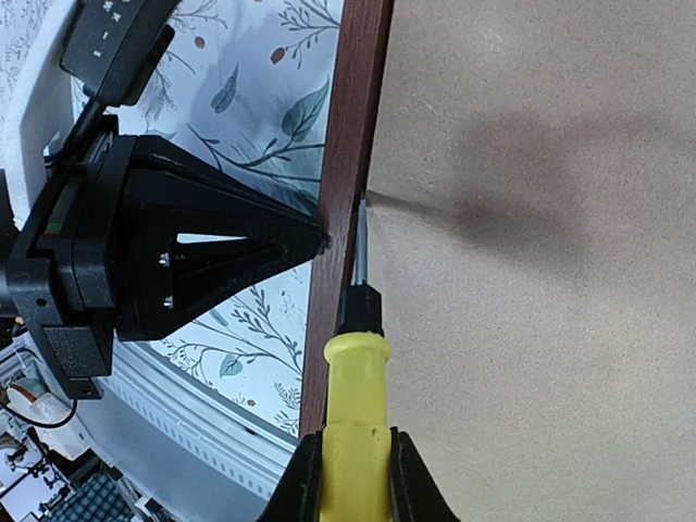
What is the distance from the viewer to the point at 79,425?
0.550 metres

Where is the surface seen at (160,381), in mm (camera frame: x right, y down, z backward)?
(-174, 112, -298)

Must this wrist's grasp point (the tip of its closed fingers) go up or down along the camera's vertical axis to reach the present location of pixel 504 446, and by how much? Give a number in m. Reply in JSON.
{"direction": "down", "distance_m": 0.046}

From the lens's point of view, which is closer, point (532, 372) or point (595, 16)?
point (595, 16)

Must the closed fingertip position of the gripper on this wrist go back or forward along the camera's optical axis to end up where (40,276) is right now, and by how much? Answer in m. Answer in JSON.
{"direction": "back", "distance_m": 0.026}

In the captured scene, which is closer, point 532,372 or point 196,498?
point 532,372

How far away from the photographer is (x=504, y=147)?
0.118 metres

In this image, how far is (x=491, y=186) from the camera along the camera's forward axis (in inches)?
4.93

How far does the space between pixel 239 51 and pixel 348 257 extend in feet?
0.356

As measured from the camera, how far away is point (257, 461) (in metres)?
0.281

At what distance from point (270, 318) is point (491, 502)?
0.595 ft

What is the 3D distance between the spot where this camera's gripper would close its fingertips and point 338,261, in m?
0.080

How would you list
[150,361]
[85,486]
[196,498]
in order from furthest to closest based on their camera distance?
[85,486] > [196,498] > [150,361]

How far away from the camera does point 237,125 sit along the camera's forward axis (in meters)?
0.165

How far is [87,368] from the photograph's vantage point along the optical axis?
89 mm

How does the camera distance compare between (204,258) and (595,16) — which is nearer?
(595,16)

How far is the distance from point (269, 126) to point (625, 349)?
18.6 cm

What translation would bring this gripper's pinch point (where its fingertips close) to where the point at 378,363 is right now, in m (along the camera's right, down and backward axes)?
(0.006, -0.025, -0.003)

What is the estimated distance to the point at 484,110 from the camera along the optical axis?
116 millimetres

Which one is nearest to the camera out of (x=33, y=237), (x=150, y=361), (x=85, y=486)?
(x=33, y=237)

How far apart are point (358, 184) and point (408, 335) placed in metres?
0.071

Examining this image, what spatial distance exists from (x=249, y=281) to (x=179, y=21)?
0.143 m

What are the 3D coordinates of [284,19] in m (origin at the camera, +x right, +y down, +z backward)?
(-0.028, -0.104, -0.136)

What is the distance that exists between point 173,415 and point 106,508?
98.02 inches

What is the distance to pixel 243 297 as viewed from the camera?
20.7 centimetres

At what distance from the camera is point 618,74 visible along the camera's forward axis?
0.299 ft

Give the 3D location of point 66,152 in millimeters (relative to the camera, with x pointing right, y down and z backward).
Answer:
(-89, -33, -90)
